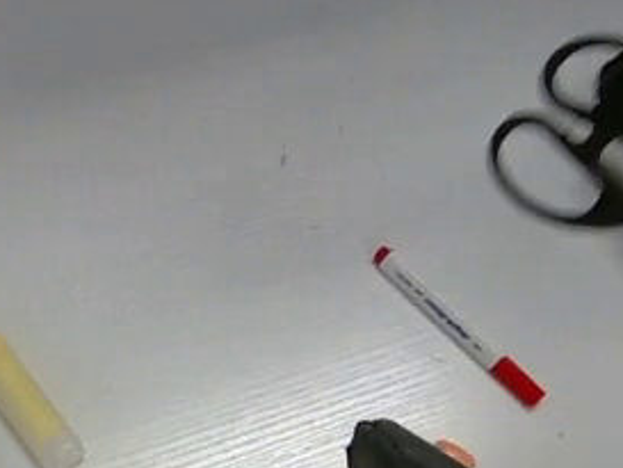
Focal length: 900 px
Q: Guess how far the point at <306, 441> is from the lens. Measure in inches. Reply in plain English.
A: Somewhere near 18.4 in.
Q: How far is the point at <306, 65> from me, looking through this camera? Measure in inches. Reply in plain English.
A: It's 24.2 in away.
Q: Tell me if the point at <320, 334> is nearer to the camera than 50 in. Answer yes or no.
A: yes
